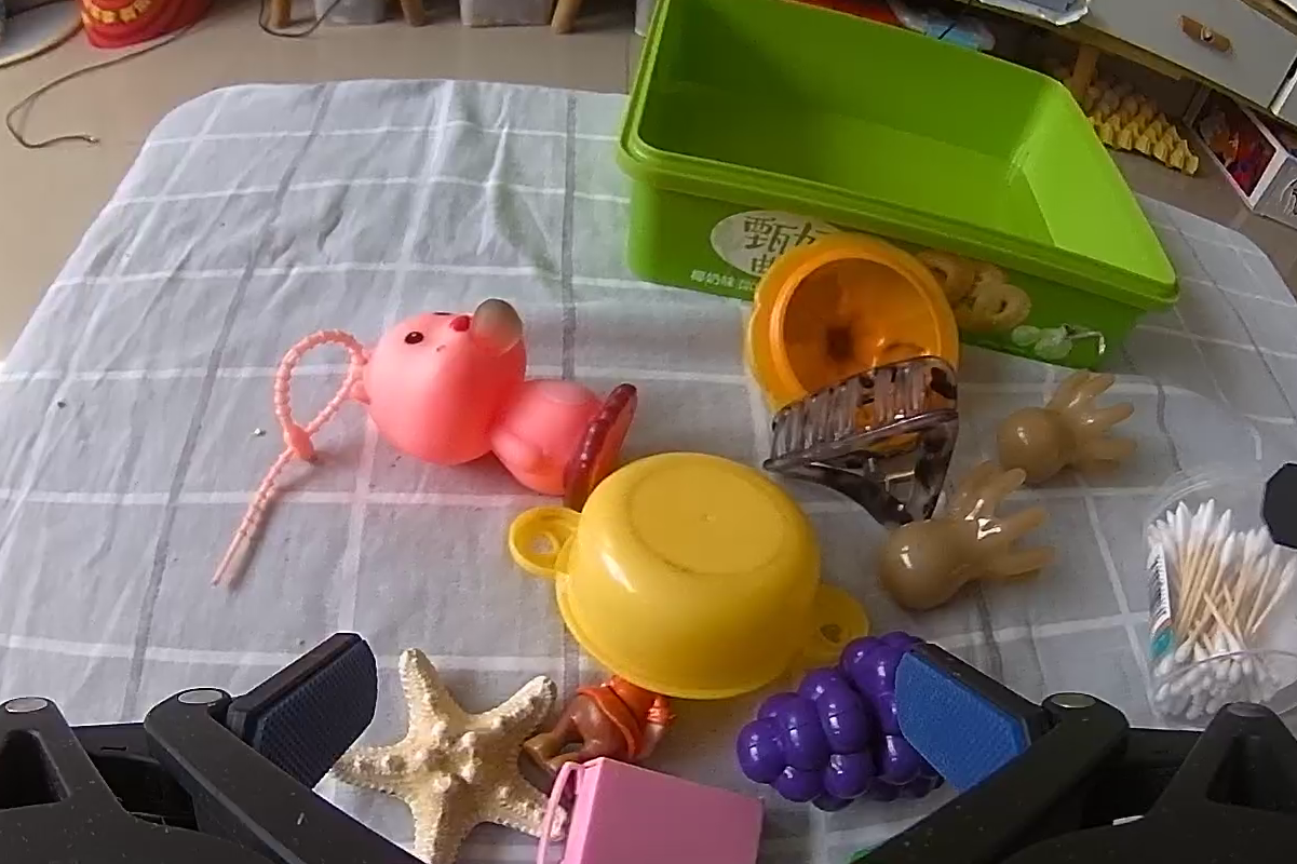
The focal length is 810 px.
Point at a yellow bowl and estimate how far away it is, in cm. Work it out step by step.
Position in the image: (683, 575)
Edges: (617, 470), (754, 689)
Span in the image = √((754 - 617)² + (689 - 470)²) = 258 px
True span ≈ 7.4 cm
Distance = focal length · true span / span in the image = 810 · 7.4 / 258 = 23.2 cm
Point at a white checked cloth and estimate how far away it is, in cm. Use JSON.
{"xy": [268, 214], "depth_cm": 33.7}
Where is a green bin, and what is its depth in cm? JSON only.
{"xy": [779, 121], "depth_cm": 43.0}
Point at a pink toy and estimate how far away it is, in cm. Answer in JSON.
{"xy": [442, 385], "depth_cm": 23.9}
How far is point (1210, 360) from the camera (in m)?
0.375
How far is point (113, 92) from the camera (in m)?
0.927
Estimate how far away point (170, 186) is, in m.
0.345
